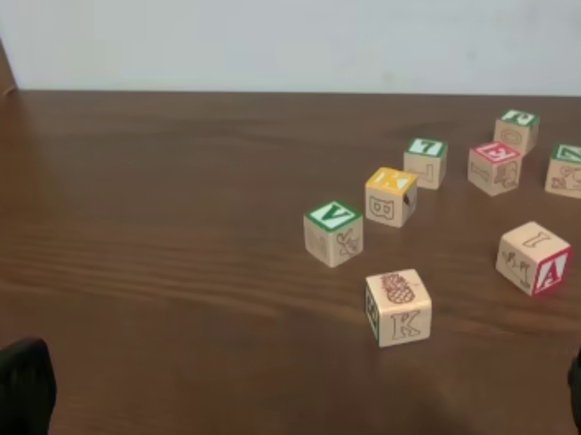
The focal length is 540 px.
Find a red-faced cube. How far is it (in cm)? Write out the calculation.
Location: (535, 251)
Edges: (502, 240), (564, 278)
Apparent span = sqrt((564 - 502)**2 + (278 - 240)**2) = 73 px
True span ~ 4.5 cm
Depth = focal length * true span / apparent span = 540 * 4.5 / 73 = 33.3 cm
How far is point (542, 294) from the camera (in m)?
0.332
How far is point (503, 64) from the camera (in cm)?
58.0
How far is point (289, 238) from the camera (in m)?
0.395
